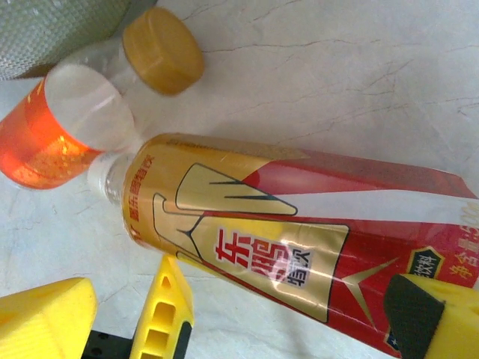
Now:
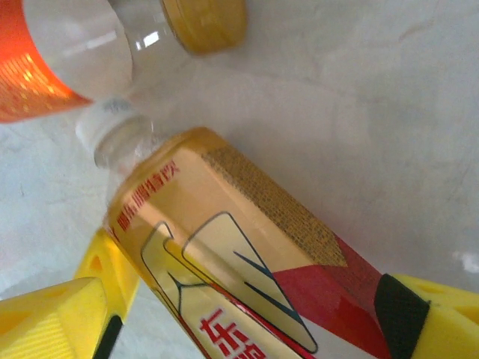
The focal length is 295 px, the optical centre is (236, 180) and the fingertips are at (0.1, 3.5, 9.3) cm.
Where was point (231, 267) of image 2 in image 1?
[212, 193]
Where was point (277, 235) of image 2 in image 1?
[237, 158]
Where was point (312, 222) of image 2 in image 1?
[273, 147]
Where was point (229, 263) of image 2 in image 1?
[209, 192]
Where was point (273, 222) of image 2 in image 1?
[232, 152]
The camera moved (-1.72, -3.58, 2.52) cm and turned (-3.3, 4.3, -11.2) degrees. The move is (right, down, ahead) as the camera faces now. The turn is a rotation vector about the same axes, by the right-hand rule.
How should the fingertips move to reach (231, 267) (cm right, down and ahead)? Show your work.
Match in image 1: (212, 193)
Lens distortion: small
Corrected for the turn = (212, 193) rotated by (3.3, -4.3, 11.2) degrees = (189, 169)
Parallax in y = 169 - 267 = -98 px
Pixels from centre = 169 - 180 = -11 px
Depth = (focal length × move down - pixels from centre × move ahead) / parallax = (295 × (-3.58) - (-11) × 2.52) / (-98) = (-1056.1 - (-27.72)) / (-98) = -1028.38 / (-98) = 10.5 cm
Right of the camera = (x - centre x) × depth / focal length = (231 - 236) × 10.5 / 295 = -0.2 cm
Down from the camera = (y - centre y) × depth / focal length = (267 - 180) × 10.5 / 295 = 3.1 cm
Offset = (right, down, depth) - fingertips = (-0.2, 3.1, 10.5) - (0.1, 3.5, 9.3) = (-0.3, -0.4, 1.2) cm
Between the fingers? maybe
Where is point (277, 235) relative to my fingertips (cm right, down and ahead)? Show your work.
Match in image 1: (237, 158)
Lens distortion: small
Corrected for the turn = (237, 158) rotated by (3.3, -4.3, 11.2) degrees = (221, 139)
Parallax in y = 139 - 235 = -96 px
Pixels from centre = 139 - 180 = -41 px
Depth = (focal length × move down - pixels from centre × move ahead) / parallax = (295 × (-3.58) - (-41) × 2.52) / (-96) = (-1056.1 - (-103.32)) / (-96) = -952.78 / (-96) = 9.9 cm
Right of the camera = (x - centre x) × depth / focal length = (277 - 236) × 9.9 / 295 = 1.4 cm
Down from the camera = (y - centre y) × depth / focal length = (235 - 180) × 9.9 / 295 = 1.8 cm
Offset = (right, down, depth) - fingertips = (1.4, 1.8, 9.9) - (0.1, 3.5, 9.3) = (1.3, -1.7, 0.6) cm
Between the fingers? maybe
